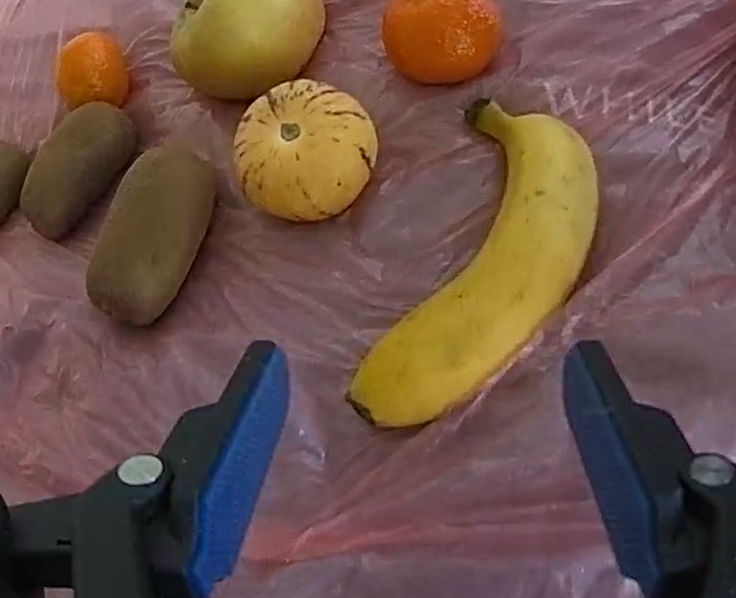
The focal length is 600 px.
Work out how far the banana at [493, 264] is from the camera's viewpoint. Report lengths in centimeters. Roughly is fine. The banana at [493, 264] sits about 18 centimeters away.
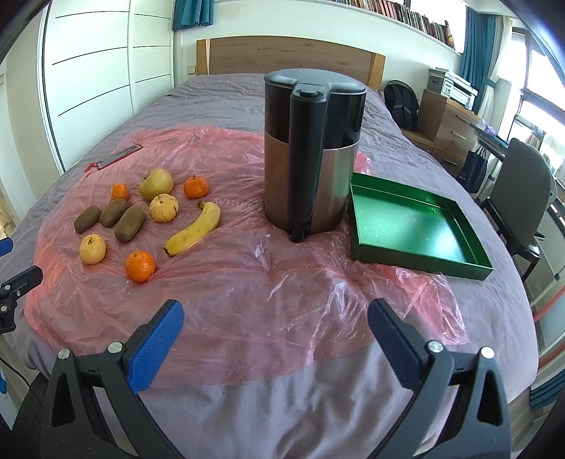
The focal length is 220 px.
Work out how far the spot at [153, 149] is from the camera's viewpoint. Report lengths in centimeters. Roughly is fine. The spot at [153, 149] sits about 50 centimeters away.
